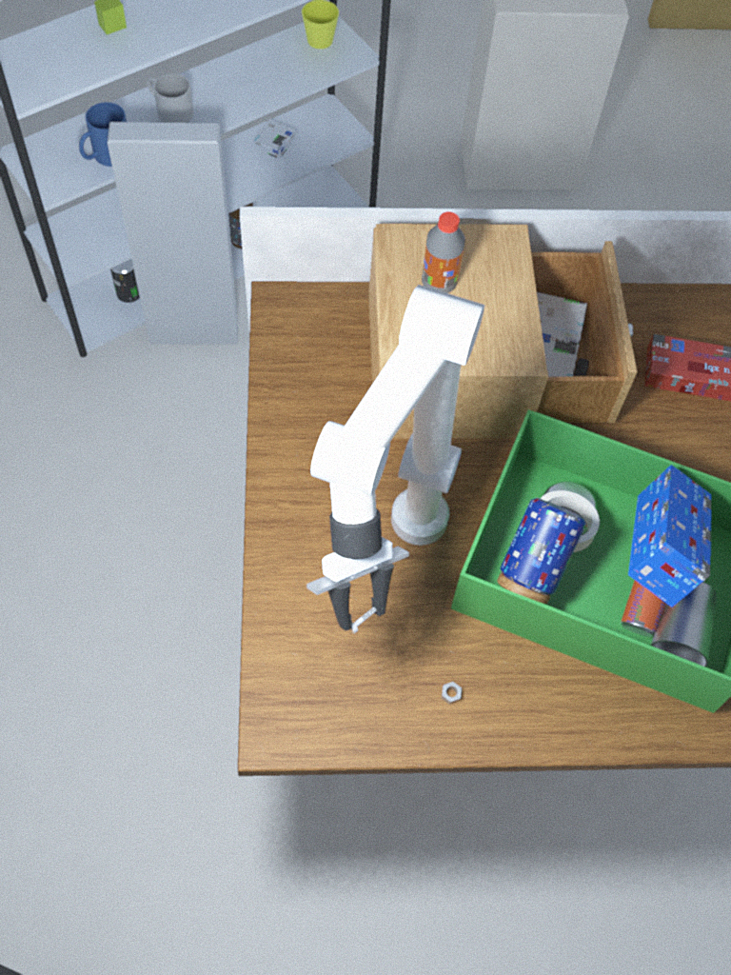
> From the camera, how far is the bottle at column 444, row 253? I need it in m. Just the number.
1.62
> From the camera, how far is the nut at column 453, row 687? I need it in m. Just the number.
1.56
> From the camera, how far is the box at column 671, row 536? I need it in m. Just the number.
1.44
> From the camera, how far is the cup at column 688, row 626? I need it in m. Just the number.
1.52
